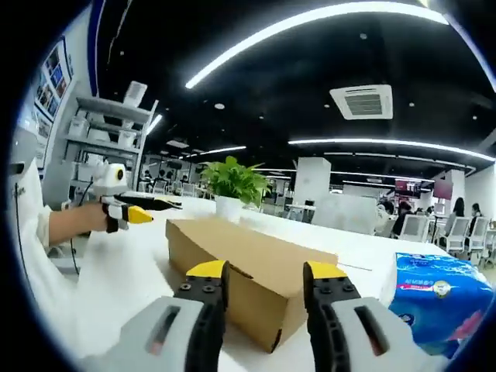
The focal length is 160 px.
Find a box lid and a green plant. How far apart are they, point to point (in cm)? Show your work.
Box lid: at (269, 260), depth ≈ 19.4 cm
Green plant: at (231, 180), depth ≈ 78.9 cm
Offset across the image ≈ 20.5 cm
Depth offset = 78.9 - 19.4 = 59.5 cm
Straight-line distance = √(offset across the image² + depth offset²) = √(20.5² + 59.5²) = 62.9 cm
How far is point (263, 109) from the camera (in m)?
3.041
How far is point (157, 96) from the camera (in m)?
2.632
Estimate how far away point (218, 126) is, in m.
4.116
